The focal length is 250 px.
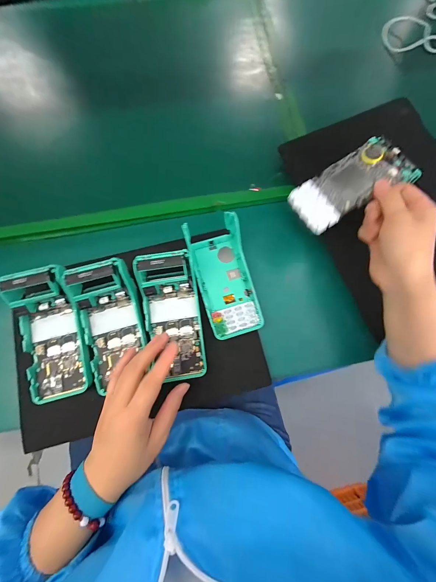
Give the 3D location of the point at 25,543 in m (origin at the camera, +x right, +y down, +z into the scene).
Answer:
(-0.195, 0.255, 0.255)

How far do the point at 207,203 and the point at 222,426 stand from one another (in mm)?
354

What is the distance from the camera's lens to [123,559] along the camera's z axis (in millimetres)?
195

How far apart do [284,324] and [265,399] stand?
17.3 centimetres

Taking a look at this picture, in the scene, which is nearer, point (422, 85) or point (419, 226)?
point (419, 226)

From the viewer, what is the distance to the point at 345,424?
606 millimetres

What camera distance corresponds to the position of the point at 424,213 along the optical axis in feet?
0.916

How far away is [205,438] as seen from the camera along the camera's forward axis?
0.364 meters

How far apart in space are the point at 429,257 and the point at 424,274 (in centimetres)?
2.0

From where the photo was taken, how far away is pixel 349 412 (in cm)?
60.9

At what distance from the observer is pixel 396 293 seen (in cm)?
29.3

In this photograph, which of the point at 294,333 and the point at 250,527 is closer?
the point at 250,527

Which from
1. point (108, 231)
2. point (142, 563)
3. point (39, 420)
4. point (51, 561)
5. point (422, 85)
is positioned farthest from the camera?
point (422, 85)

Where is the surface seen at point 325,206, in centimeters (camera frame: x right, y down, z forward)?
(13.8, -10.8, 32.3)

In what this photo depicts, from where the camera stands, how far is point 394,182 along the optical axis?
1.015 ft

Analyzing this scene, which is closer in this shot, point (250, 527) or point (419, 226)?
point (250, 527)

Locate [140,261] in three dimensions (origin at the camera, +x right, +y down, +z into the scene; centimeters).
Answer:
(-10.1, -3.8, 32.7)

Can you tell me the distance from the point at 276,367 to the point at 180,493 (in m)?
0.245

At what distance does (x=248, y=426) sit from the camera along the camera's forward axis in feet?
1.378

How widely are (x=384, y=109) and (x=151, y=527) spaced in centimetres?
65.1

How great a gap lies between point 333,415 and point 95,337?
0.588 m

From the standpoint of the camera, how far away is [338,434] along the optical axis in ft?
1.994

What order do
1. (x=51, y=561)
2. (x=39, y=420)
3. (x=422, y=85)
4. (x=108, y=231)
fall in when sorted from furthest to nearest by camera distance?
1. (x=422, y=85)
2. (x=108, y=231)
3. (x=39, y=420)
4. (x=51, y=561)
